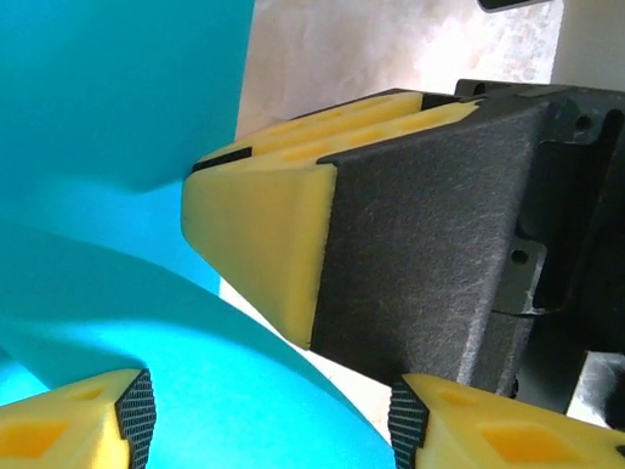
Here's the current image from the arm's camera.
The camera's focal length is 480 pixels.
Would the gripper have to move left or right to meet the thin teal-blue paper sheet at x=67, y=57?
left
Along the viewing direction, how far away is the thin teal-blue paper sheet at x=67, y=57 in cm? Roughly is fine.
9
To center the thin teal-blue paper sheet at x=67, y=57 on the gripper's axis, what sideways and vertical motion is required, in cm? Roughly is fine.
left 4, then up 6
